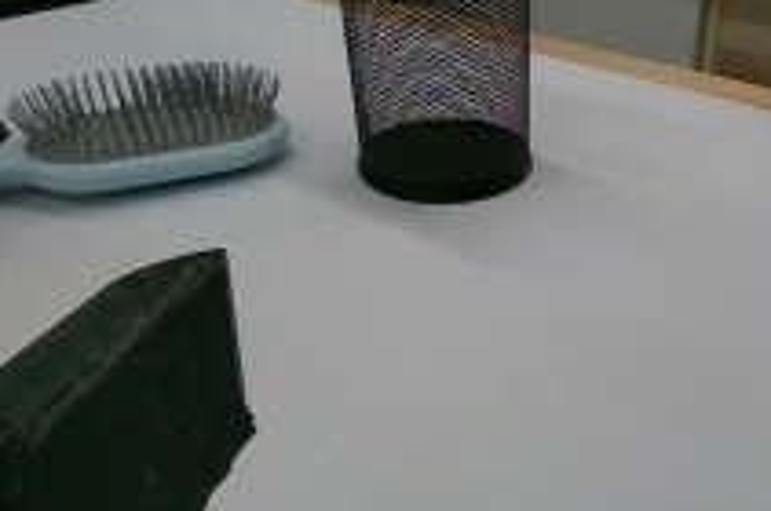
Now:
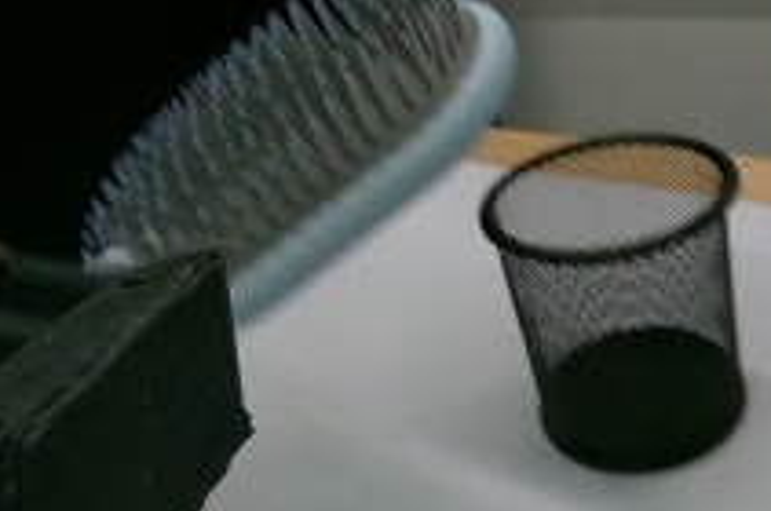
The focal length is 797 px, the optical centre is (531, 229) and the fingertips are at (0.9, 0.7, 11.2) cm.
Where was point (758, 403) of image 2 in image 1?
[538, 175]
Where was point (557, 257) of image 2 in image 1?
out of view
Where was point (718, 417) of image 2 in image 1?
[501, 173]
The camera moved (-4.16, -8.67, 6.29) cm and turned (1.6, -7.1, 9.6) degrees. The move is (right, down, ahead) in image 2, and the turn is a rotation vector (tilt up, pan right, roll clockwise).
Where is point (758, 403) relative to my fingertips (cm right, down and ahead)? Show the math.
Match in image 1: (538, 175)
Lens distortion: small
With the camera's turn undone = (538, 175) rotated by (-1.6, 7.1, -9.6) degrees = (629, 188)
Shift in y = 188 − 403 = -215 px
Pixels from centre = 188 − 229 = -41 px
Depth = (focal length × move down − pixels from centre × move ahead) ÷ shift = (797 × (-8.67) − (-41) × 6.29) ÷ (-215) = (-6909.99 − (-257.89)) ÷ (-215) = -6652.1 ÷ (-215) = 30.9 cm
Right of the camera = (x − centre x) × depth ÷ focal length = (758 − 531) × 30.9 ÷ 797 = 8.8 cm
Down from the camera = (y − centre y) × depth ÷ focal length = (403 − 229) × 30.9 ÷ 797 = 6.7 cm
From the fingertips = (right, down, depth) − fingertips = (8.8, 6.7, 30.9) − (0.9, 0.7, 11.2) = (7.9, 6.0, 19.7) cm
Is that point where the fingertips would close? no
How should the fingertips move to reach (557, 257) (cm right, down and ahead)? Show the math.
Match in image 1: out of view, so can't triangulate
Depth ≈ 24.7 cm
Right of the camera = (x − centre x) × depth ÷ focal length = (557 − 531) × 24.7 ÷ 797 = 0.8 cm
Down from the camera = (y − centre y) × depth ÷ focal length = (257 − 229) × 24.7 ÷ 797 = 0.9 cm
From the fingertips = (right, down, depth) − fingertips = (0.8, 0.9, 24.7) − (0.9, 0.7, 11.2) = (-0.1, 0.2, 13.5) cm
Is that point where the fingertips would close? no
